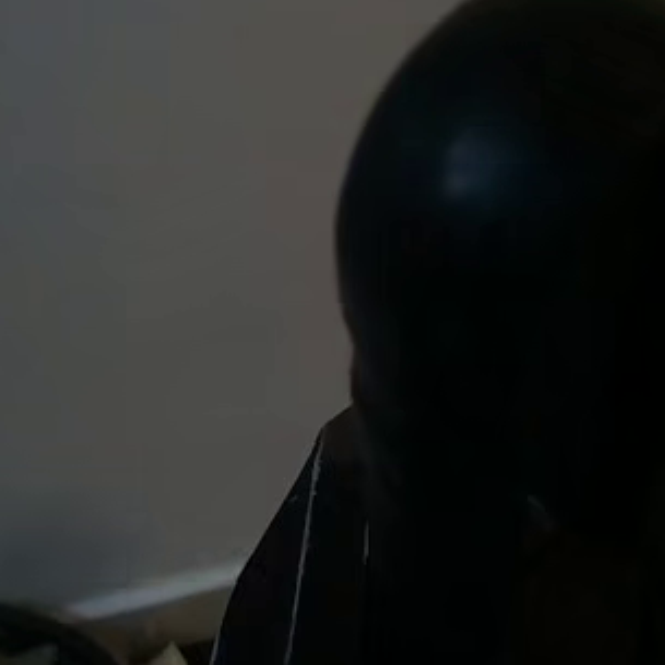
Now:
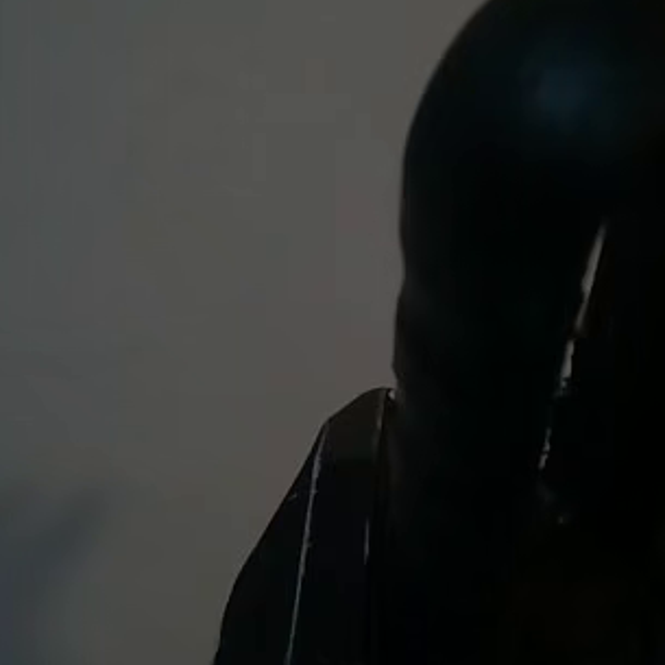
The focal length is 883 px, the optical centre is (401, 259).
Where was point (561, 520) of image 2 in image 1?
on the gripper
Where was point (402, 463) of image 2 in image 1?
on the gripper
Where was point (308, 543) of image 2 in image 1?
on the gripper
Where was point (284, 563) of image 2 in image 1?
on the gripper
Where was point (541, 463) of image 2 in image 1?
on the gripper
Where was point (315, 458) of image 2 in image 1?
on the gripper
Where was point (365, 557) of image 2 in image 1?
on the gripper
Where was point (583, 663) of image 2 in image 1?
on the gripper
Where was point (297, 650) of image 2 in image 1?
on the gripper
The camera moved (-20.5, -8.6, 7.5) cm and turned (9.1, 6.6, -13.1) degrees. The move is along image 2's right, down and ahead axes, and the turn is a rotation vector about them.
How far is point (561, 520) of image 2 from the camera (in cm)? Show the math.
In image 1: it moves with the camera, so can't triangulate
Depth ≈ 7.3 cm
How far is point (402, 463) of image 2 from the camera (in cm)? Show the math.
In image 1: it moves with the camera, so can't triangulate
Depth ≈ 7.0 cm
